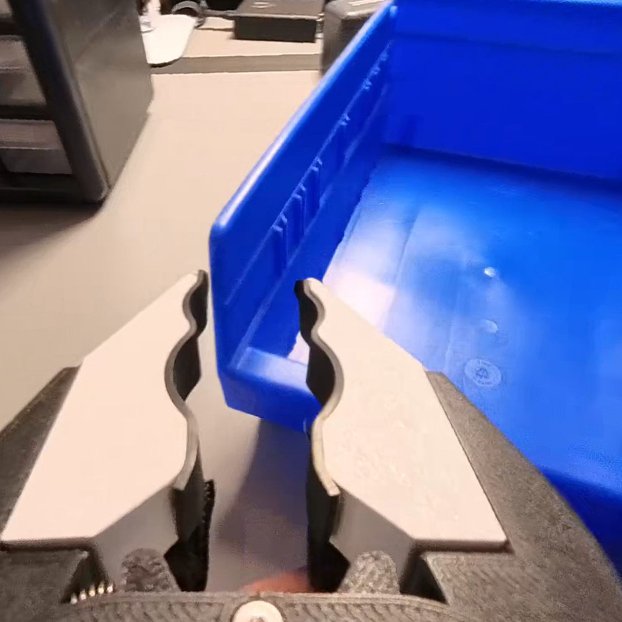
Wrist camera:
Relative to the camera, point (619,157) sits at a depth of 330 mm.
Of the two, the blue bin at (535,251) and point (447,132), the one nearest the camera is the blue bin at (535,251).
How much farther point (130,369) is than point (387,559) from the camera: 28 mm.
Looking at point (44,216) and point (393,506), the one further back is point (44,216).
